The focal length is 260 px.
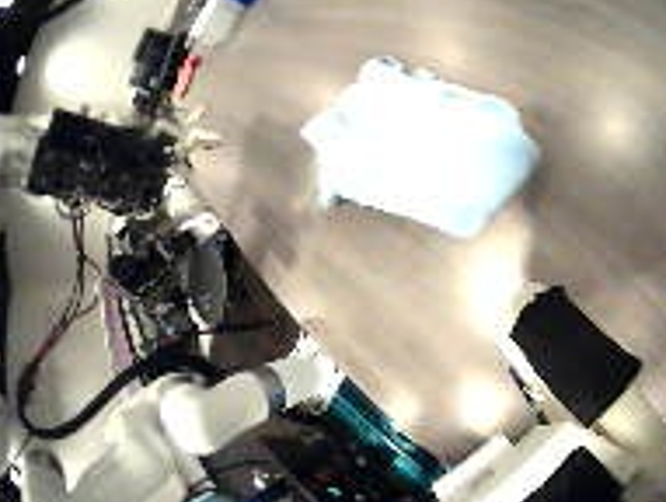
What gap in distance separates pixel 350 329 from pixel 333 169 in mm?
232

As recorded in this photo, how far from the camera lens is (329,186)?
0.34 meters

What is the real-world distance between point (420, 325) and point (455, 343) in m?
0.05

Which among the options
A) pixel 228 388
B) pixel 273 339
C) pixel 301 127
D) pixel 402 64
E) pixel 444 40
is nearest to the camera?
pixel 444 40

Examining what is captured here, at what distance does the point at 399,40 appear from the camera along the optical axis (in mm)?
339

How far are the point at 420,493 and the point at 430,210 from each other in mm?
557

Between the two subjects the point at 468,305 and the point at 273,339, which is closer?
the point at 468,305

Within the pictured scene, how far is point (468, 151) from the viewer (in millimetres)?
226

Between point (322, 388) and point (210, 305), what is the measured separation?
1.17 m

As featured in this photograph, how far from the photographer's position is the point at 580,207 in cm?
19.6

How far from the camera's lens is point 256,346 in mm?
1951

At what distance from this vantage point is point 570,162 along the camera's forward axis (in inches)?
7.95

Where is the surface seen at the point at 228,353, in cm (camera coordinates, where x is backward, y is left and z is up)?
(-226.9, 99.0, -92.7)

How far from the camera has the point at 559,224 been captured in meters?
0.21

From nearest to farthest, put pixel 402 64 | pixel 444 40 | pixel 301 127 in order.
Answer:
pixel 444 40
pixel 402 64
pixel 301 127

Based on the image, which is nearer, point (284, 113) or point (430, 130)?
point (430, 130)

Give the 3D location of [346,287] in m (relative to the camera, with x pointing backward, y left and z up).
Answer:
(-0.393, -0.020, -0.055)

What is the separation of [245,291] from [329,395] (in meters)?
1.64

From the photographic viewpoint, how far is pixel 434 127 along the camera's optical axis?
24.3 centimetres

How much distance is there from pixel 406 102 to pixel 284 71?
1.274ft

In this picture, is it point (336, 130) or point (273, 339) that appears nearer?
point (336, 130)

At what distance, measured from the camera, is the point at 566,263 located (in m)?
0.21

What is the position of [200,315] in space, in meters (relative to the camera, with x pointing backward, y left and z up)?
(-1.530, 0.829, -0.382)
